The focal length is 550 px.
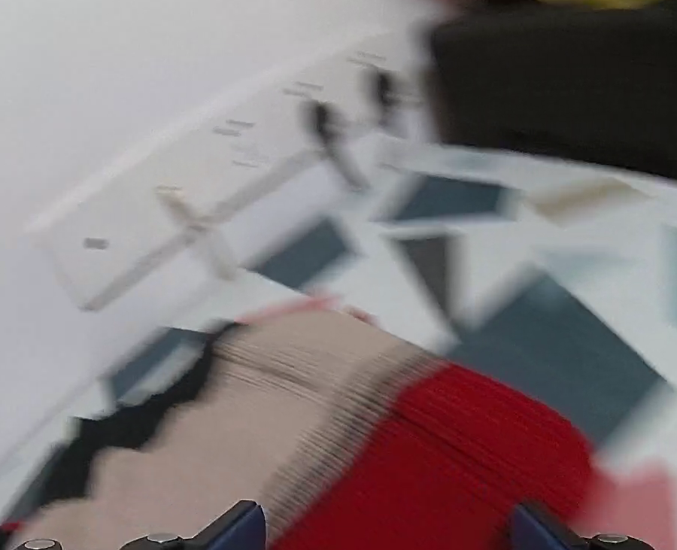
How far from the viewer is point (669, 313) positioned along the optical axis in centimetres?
29.8

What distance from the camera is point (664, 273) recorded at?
1.073ft

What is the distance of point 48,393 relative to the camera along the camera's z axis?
19.59 inches

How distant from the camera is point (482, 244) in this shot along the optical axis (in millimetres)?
435

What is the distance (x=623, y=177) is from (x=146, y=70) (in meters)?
0.434

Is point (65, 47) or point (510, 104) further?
point (510, 104)

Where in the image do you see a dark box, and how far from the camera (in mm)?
[579, 77], 451 mm

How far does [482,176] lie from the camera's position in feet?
1.755

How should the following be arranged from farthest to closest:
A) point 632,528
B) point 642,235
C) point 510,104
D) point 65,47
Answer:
point 510,104
point 65,47
point 642,235
point 632,528

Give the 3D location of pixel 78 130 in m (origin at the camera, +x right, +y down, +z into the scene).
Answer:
(-0.234, -0.137, 0.468)

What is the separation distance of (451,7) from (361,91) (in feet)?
0.572

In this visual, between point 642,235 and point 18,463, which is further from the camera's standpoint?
point 18,463

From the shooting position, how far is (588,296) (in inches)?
13.35

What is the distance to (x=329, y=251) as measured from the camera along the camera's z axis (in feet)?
1.734

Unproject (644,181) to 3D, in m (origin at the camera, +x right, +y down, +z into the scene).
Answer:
(0.252, -0.087, 0.425)

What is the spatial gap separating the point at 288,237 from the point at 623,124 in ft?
1.139

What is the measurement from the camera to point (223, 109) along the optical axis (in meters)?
0.532

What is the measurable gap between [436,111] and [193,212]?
0.310 meters
